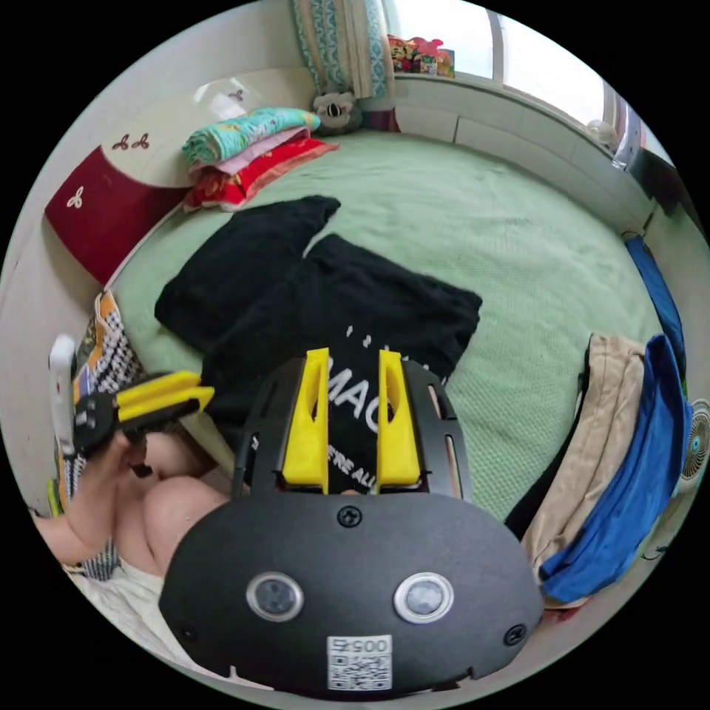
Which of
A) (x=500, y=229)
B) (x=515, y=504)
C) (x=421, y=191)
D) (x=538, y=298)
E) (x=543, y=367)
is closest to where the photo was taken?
(x=515, y=504)

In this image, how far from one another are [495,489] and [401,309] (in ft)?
0.915

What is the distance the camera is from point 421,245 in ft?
1.144

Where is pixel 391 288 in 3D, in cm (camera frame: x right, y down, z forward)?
(5.3, -11.1, 31.4)

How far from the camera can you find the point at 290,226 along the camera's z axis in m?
0.349

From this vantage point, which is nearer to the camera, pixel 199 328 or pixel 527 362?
pixel 527 362

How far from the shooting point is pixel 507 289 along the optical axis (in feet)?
0.981

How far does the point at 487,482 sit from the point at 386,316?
263 millimetres

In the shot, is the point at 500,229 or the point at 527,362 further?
the point at 500,229

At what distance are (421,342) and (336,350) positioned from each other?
0.116 meters

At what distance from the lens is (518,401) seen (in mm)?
228

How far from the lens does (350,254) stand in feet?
1.126

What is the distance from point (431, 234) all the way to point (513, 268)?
0.180m

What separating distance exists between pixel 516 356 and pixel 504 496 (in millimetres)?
194

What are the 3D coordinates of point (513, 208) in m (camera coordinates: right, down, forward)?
(0.484, -0.467, 0.428)

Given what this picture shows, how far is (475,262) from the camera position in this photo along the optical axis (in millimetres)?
325

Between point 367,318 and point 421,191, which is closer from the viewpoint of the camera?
point 367,318

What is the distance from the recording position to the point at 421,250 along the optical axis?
343mm

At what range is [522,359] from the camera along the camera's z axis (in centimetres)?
24.9

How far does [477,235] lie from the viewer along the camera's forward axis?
1.176 ft

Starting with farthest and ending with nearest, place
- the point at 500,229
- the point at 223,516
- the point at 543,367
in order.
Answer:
the point at 500,229
the point at 543,367
the point at 223,516

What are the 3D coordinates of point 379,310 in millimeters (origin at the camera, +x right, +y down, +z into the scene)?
(33, -73, 302)

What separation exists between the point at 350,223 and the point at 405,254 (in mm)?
154
